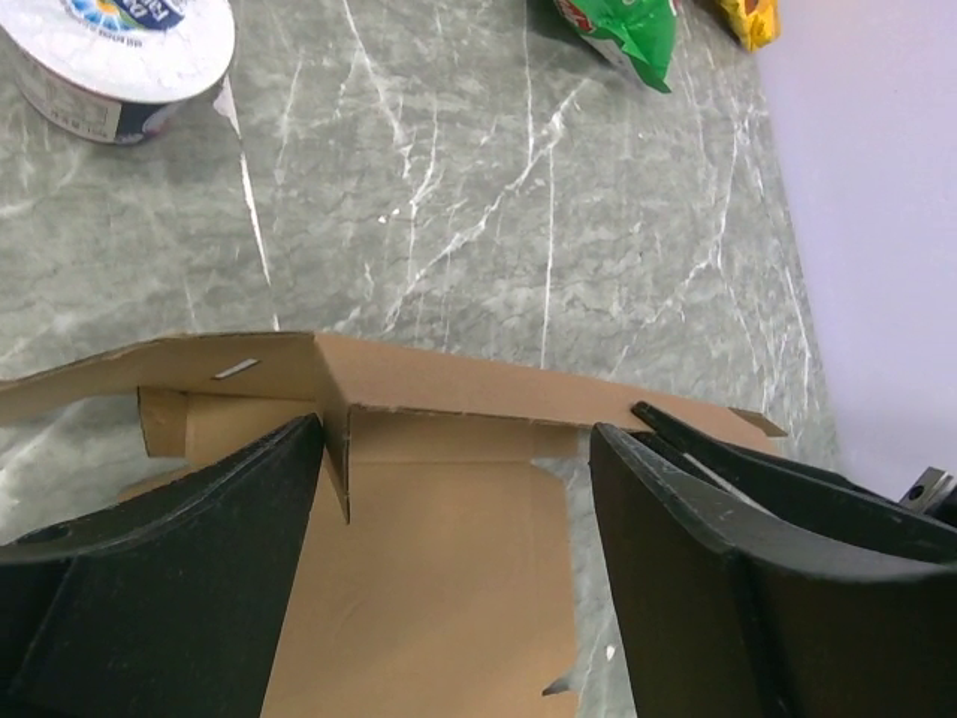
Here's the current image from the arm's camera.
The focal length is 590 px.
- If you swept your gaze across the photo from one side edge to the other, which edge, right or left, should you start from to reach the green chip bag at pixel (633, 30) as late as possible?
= left
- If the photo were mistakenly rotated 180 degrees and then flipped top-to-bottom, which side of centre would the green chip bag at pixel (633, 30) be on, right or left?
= left
